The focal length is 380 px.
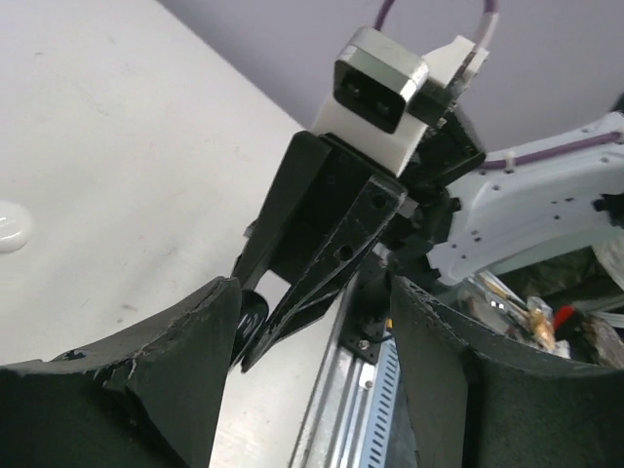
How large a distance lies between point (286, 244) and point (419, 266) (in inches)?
11.54

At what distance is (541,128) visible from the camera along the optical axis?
26.11 inches

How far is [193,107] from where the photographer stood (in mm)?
594

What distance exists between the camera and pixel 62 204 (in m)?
0.40

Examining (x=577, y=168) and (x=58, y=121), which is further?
(x=58, y=121)

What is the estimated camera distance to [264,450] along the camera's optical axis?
403 millimetres

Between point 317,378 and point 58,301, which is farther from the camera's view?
point 317,378

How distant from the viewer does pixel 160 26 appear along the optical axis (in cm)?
64.4

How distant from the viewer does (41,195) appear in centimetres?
39.4

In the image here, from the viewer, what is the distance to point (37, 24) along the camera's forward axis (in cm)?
49.6

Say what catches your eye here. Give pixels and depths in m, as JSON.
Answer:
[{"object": "black case", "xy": [251, 316], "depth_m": 0.190}, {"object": "white round case", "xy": [12, 227], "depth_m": 0.349}]

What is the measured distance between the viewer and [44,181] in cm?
40.3

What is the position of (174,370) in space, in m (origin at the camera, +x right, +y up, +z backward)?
(-0.031, -0.029, -0.084)

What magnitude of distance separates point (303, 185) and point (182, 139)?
399 mm

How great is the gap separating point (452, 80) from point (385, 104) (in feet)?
0.12

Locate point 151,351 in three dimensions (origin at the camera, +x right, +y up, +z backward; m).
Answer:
(-0.032, -0.023, -0.076)

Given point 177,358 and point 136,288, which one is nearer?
point 177,358

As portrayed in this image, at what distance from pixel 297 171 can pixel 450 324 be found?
0.450 feet
